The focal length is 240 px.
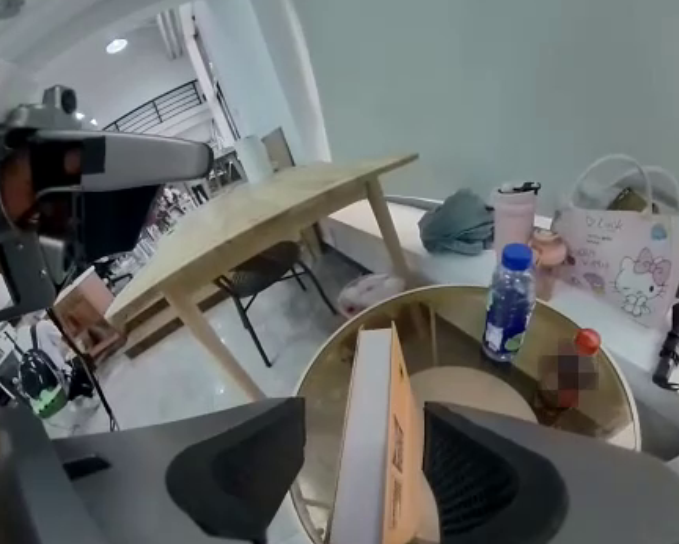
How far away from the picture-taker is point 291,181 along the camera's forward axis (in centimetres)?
76.1

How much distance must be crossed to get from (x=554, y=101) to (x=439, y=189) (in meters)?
0.515

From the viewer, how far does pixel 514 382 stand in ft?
1.032

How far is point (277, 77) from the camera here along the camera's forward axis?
3.604 feet

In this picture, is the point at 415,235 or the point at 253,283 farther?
the point at 253,283

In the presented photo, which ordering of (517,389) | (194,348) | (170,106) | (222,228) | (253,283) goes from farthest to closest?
(170,106) → (194,348) → (253,283) → (222,228) → (517,389)

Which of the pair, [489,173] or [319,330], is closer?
[489,173]

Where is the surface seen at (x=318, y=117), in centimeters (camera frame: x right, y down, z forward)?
(-13.6, -89.4, 126.5)

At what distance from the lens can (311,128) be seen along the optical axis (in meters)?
1.278

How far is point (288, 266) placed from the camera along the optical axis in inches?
41.40

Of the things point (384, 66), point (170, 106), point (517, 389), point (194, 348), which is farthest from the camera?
point (170, 106)

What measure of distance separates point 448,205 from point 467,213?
0.071m

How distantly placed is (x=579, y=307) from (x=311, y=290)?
1.421m

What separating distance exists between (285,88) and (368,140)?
1.893ft

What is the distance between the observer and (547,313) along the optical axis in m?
0.378

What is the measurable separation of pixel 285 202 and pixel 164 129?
8650 mm

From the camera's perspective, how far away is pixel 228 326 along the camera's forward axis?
63.87 inches

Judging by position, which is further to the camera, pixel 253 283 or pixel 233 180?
pixel 233 180

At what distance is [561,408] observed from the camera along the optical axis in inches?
8.12

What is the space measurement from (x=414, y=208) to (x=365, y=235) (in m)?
0.270

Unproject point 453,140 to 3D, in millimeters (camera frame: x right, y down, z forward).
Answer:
(372, -449, 699)

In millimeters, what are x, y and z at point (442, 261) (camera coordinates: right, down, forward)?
(324, -35, 711)

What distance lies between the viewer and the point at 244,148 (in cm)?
117.8
